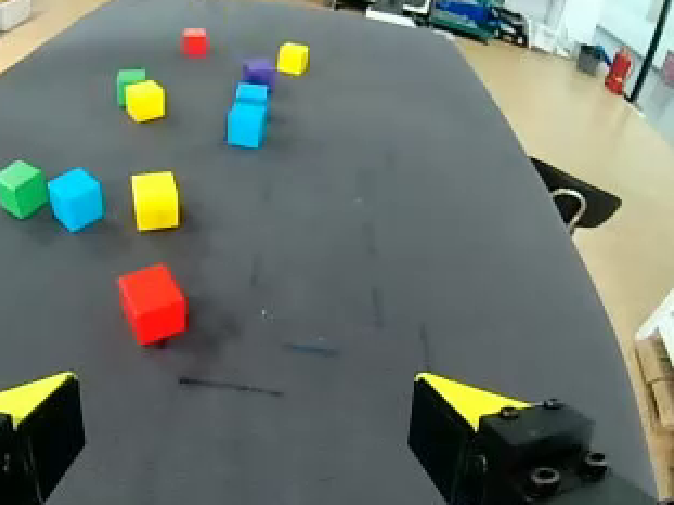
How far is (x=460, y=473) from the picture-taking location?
0.273 feet

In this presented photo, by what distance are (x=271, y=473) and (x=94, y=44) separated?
0.615 metres

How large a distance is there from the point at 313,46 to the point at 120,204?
443 millimetres

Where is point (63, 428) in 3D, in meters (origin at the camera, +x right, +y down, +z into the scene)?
(-0.060, 0.042, 0.086)

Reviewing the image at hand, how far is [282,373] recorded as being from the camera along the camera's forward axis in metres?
0.256

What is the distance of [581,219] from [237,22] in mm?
874

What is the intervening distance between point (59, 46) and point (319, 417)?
0.616m

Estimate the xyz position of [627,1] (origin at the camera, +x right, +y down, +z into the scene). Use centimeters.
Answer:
(326.8, -254.4, 364.0)

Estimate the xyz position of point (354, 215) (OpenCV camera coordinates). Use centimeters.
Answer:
(1.4, -3.0, 37.1)

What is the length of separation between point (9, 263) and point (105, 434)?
14.9 cm

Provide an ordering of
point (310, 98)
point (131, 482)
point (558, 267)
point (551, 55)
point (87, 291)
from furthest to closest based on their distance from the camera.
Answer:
point (551, 55), point (310, 98), point (558, 267), point (87, 291), point (131, 482)

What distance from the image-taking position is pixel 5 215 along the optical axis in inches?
11.25

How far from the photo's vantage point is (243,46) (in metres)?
0.597

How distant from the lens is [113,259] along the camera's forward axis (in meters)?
0.285

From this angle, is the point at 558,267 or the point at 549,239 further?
the point at 549,239

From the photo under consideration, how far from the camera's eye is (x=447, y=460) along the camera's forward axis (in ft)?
0.294

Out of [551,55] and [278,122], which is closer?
[278,122]

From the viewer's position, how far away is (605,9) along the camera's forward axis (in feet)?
13.171

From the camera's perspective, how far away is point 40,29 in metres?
2.426

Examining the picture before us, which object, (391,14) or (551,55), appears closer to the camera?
(391,14)

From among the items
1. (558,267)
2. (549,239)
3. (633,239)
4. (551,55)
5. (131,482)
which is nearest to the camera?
(131,482)

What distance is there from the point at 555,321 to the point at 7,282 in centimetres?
40.0

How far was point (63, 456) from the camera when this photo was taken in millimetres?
84
